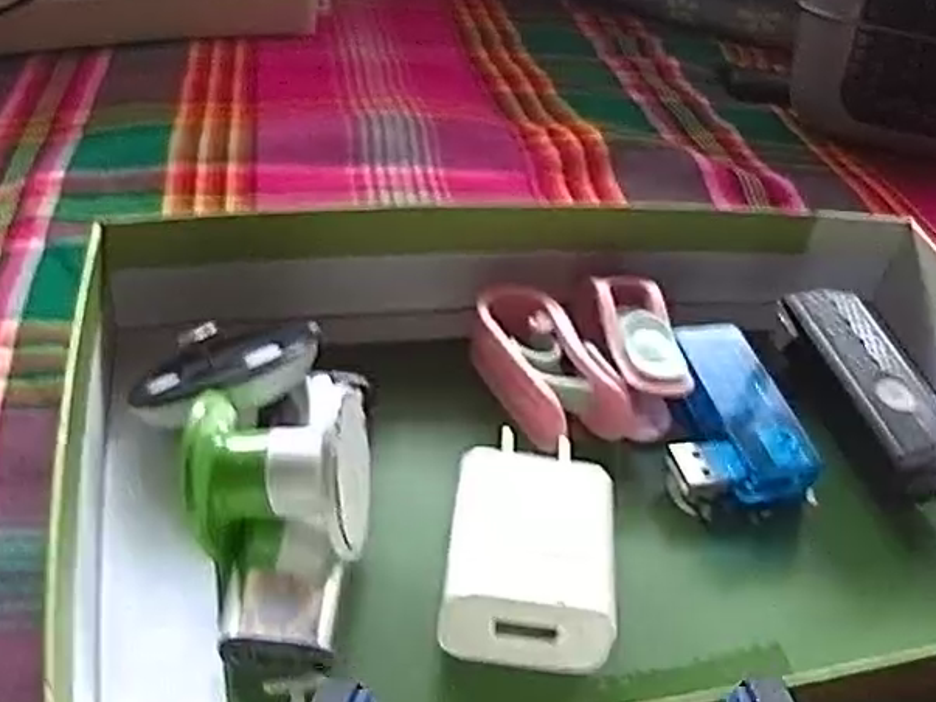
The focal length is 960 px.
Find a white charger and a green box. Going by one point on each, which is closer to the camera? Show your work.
White charger: pixel (533, 525), depth ≈ 18.9 cm
Green box: pixel (877, 609), depth ≈ 21.7 cm
Comparison: 18.9 < 21.7
Closer to the camera: white charger
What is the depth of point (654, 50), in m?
0.46
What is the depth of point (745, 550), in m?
0.22
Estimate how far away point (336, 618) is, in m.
0.18
